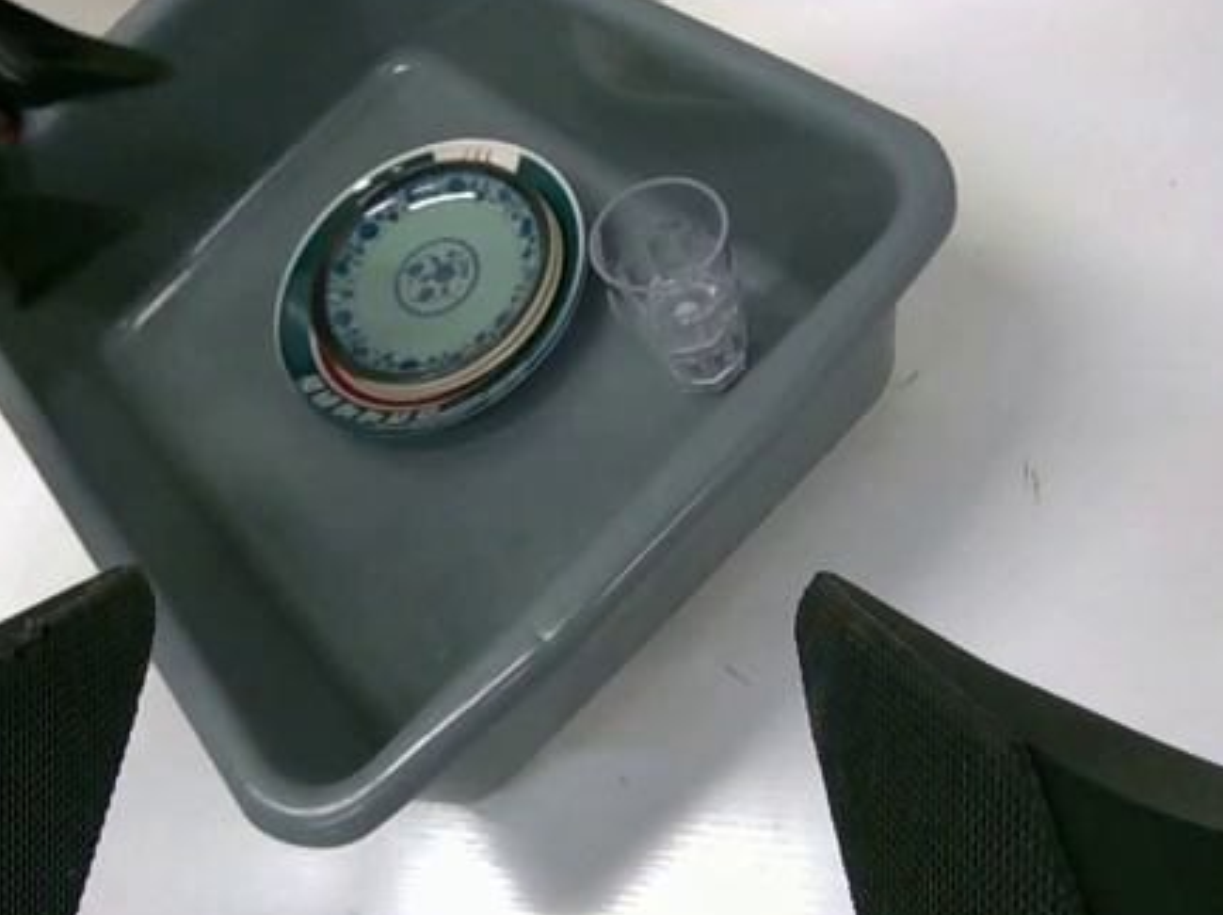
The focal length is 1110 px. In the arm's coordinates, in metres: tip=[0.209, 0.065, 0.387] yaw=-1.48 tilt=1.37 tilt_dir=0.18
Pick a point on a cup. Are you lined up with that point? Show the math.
Cup: pixel (662, 249)
Where the gripper would land if lowered straight down: (861, 891)
Offset right in the image ≈ -0.045 m
Offset up in the image ≈ 0.285 m
Image right, in the arm's axes = (cos(yaw), sin(yaw)) = (cos(-1.48), sin(-1.48)) = (0.091, -0.996)
Image up, in the arm's axes = (-sin(yaw), cos(yaw)) = (0.996, 0.091)
Move = offset right * image right + offset up * image up = -0.045 * (0.091, -0.996) + 0.285 * (0.996, 0.091) = (0.280, 0.071) m
Target = tip + move = (0.209, 0.065) + (0.280, 0.071) = (0.489, 0.136) m
Distance to move = sqrt(0.280^2 + 0.071^2) = 0.289 m
Lined up (within 0.02 m)? 0.289 >= 0.02, so no
